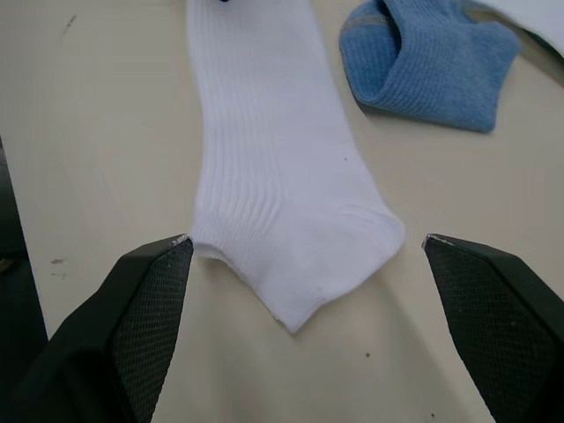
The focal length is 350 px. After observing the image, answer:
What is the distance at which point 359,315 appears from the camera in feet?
0.472

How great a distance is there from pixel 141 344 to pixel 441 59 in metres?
0.206

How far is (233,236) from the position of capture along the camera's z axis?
147mm

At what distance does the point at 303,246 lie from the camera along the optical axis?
150 millimetres

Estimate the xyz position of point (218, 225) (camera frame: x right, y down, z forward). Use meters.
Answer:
(-0.027, 0.006, 0.147)

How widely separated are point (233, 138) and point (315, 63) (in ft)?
0.234

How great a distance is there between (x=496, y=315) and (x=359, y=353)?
7.9 cm

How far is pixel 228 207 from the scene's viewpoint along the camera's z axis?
152 millimetres

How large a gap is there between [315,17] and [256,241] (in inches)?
5.94

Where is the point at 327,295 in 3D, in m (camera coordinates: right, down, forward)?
(0.019, 0.035, 0.144)

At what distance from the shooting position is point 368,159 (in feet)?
0.581

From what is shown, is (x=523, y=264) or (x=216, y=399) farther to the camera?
(x=216, y=399)

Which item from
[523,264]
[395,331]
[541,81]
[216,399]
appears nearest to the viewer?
[523,264]

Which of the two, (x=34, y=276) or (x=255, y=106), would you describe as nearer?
(x=34, y=276)

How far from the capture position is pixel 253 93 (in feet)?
0.593

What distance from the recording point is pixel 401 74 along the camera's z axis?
184mm

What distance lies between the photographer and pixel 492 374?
2.80 inches

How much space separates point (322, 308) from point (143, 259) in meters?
0.088

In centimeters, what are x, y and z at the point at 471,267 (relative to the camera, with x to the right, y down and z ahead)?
(4.3, 1.3, 7.8)

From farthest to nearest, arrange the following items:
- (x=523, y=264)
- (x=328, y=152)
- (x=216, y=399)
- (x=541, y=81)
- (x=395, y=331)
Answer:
(x=541, y=81)
(x=328, y=152)
(x=395, y=331)
(x=216, y=399)
(x=523, y=264)

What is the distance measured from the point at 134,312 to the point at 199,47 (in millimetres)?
166

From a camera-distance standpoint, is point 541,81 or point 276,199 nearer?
point 276,199

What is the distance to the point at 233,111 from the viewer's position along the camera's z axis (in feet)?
0.572
